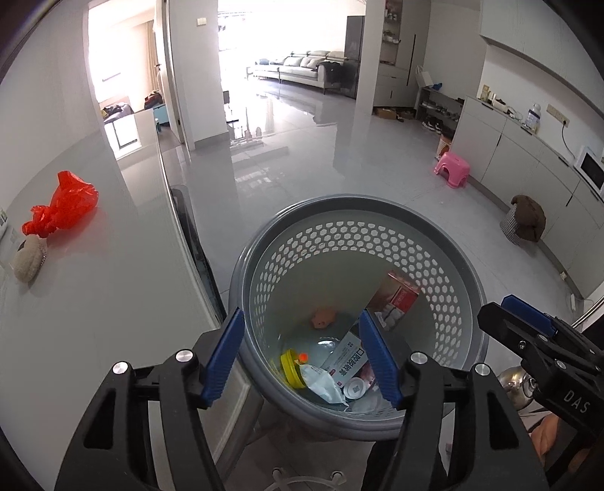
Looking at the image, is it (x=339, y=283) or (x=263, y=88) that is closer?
(x=339, y=283)

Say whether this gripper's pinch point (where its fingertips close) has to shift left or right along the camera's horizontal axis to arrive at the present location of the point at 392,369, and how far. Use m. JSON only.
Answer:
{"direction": "right", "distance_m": 0.032}

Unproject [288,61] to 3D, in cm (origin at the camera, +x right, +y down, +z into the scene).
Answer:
(-33.8, -469.9, 426.2)

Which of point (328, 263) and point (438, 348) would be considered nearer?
point (438, 348)

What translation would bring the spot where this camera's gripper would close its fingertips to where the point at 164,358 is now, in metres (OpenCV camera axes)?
(-0.098, 0.040, 0.001)

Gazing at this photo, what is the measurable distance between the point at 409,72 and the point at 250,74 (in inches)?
173.72

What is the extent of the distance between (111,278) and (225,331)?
0.17 metres

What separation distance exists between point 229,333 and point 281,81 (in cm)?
597.9

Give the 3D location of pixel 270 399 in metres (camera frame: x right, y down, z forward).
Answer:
(-0.022, 0.102, 0.138)

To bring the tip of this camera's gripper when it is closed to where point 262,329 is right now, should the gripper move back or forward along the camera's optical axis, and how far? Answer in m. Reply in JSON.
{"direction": "forward", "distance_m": 0.109}

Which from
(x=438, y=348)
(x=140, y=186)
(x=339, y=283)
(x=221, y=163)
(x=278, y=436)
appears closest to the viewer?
(x=438, y=348)

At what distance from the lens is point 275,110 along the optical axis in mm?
2766

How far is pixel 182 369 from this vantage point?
2.54 inches

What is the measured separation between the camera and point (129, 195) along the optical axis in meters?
0.26

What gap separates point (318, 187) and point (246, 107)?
2453 millimetres

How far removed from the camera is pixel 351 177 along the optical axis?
65.33 inches

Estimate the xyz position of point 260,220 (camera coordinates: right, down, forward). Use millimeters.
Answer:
(-239, -188, 1320)

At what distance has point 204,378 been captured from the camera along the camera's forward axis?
65 mm

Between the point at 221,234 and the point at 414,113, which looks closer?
the point at 221,234

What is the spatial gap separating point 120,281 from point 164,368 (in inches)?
6.30

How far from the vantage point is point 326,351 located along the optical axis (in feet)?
1.29

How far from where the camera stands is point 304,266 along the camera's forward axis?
324 mm

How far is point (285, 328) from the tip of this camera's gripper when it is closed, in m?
0.26

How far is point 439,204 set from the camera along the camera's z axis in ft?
4.97

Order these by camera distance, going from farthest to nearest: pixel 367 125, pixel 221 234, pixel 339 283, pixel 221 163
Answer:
1. pixel 367 125
2. pixel 221 163
3. pixel 221 234
4. pixel 339 283

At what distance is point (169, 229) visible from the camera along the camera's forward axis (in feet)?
0.69

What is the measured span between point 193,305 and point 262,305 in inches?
3.96
